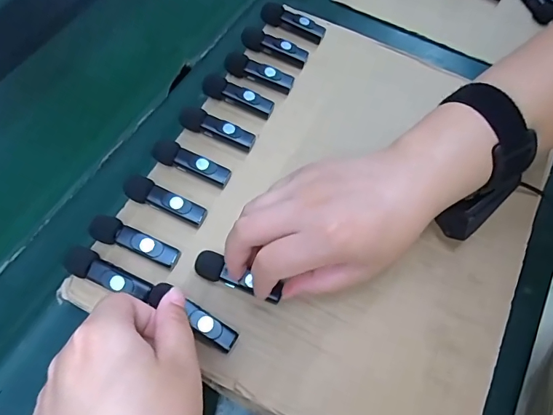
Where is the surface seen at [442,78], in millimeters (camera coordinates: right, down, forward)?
(160, -124, 402)

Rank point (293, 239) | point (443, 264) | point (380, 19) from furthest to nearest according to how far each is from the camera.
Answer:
point (380, 19), point (443, 264), point (293, 239)

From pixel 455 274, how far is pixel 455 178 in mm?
94

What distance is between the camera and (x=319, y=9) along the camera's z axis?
508mm

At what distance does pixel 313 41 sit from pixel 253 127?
0.384ft

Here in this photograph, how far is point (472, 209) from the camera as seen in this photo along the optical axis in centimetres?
29.1

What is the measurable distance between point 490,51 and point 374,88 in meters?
0.240

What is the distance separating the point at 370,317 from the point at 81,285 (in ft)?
0.685

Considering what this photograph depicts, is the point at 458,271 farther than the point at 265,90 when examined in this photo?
No

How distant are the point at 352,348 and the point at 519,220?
0.180 meters

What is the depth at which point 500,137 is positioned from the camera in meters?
0.258

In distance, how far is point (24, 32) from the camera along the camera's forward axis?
0.590 meters

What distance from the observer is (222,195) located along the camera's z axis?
335 mm

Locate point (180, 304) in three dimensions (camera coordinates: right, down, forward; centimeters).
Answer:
(-5.6, 5.6, 24.1)

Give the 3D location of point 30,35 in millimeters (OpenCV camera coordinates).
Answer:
(-354, -247, 596)

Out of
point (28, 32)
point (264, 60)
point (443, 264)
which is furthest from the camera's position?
point (28, 32)

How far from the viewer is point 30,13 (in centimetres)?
60.0

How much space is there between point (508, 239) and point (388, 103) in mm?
157

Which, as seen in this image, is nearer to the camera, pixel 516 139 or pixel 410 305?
pixel 516 139

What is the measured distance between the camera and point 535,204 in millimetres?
353

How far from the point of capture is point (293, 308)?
29.9cm

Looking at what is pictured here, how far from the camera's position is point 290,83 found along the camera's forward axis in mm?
372

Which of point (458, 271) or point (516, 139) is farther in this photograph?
point (458, 271)
